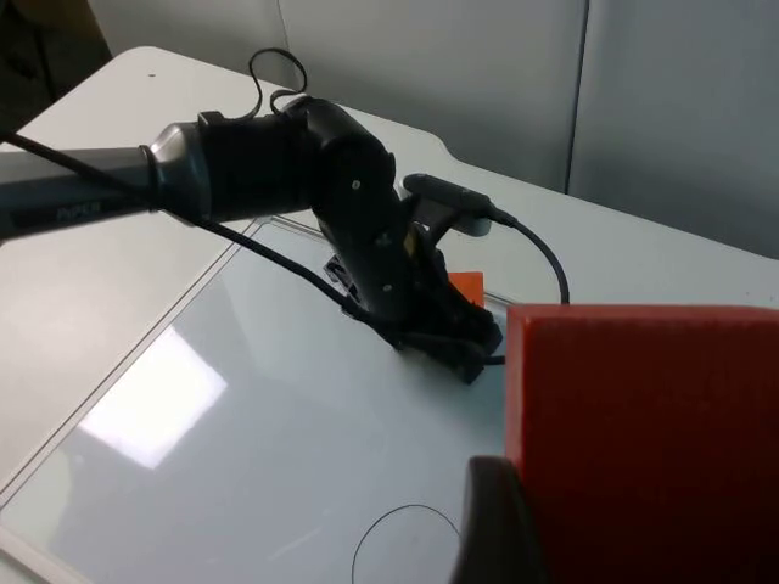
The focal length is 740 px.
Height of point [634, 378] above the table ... 44.4 cm.
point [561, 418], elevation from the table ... 44.0 cm.
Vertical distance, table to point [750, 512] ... 43.1 cm.
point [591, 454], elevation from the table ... 43.6 cm.
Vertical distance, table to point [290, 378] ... 0.0 cm.
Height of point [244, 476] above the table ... 0.0 cm.
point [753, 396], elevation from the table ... 44.2 cm.
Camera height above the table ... 53.0 cm.
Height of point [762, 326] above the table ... 44.8 cm.
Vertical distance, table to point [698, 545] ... 42.8 cm.
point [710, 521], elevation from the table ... 43.0 cm.
